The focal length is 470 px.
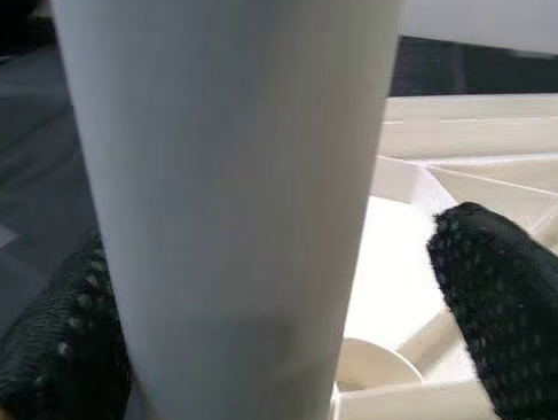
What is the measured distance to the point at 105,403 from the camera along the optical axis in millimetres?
66

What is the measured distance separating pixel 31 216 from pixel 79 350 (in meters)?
0.331

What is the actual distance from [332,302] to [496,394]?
0.034 m

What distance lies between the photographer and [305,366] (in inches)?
2.76

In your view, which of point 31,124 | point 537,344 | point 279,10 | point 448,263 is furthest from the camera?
point 31,124

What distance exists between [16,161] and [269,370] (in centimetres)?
42.6

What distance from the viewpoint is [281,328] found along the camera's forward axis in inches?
2.46

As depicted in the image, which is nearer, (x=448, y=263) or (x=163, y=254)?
(x=163, y=254)

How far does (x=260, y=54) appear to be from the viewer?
0.153ft

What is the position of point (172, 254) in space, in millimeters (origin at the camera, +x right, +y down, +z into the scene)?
(-13, 5, 55)

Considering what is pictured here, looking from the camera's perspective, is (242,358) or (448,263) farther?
(448,263)

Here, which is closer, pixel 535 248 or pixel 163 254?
pixel 163 254

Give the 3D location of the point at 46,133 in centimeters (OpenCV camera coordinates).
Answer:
(-23.6, -7.7, 45.9)

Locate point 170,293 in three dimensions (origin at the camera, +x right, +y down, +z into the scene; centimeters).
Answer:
(-1.4, 1.0, 5.7)

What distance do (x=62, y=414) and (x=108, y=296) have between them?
0.059 feet

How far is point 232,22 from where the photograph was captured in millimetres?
45

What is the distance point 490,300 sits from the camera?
0.078m

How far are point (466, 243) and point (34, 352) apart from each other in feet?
0.242

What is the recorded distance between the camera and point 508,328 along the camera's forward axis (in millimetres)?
73

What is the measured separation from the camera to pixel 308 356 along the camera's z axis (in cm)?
6.9

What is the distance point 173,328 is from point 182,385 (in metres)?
0.011

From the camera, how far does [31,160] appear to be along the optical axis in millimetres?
416

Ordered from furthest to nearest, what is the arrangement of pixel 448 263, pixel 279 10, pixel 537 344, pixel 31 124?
pixel 31 124
pixel 448 263
pixel 537 344
pixel 279 10
